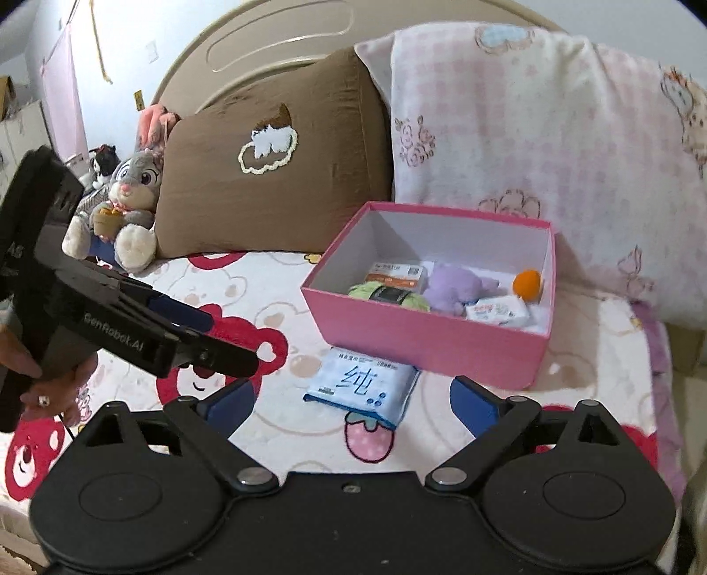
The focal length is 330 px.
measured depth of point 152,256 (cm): 74.0
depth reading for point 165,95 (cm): 70.8
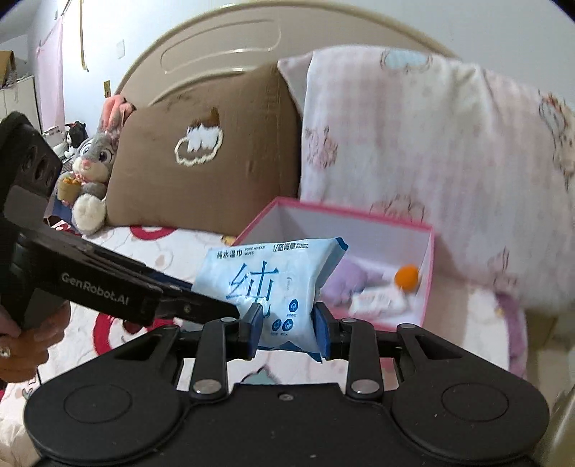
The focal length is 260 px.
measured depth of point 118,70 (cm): 79.6
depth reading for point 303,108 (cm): 44.9
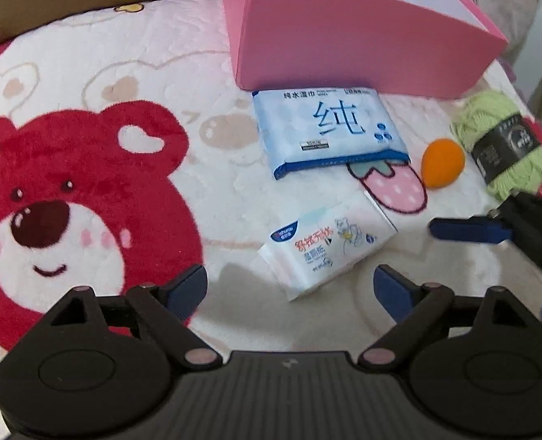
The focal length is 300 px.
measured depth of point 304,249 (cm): 18.3
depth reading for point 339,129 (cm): 23.2
